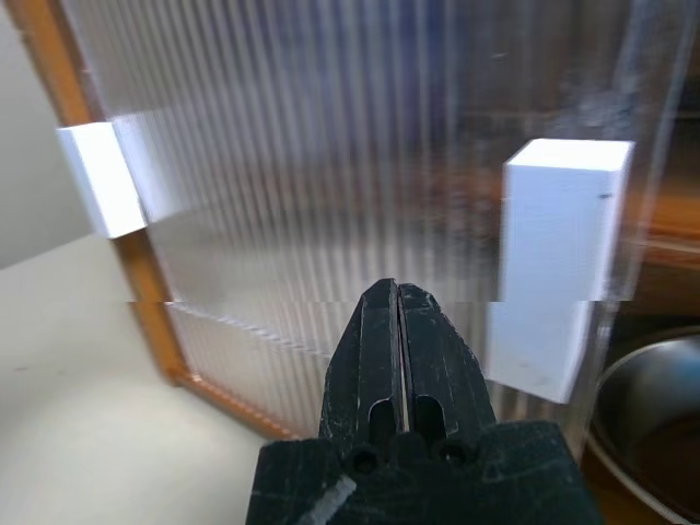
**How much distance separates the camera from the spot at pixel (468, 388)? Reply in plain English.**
The depth is 7.4 cm.

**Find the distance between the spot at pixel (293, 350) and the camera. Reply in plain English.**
20.7 cm or so.

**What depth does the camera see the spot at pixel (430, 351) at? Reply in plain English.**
It's about 8.1 cm away.

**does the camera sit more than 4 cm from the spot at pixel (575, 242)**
Yes.

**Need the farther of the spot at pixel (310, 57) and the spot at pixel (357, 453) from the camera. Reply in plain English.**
the spot at pixel (310, 57)

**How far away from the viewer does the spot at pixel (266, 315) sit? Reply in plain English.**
Estimated at 20.4 cm.

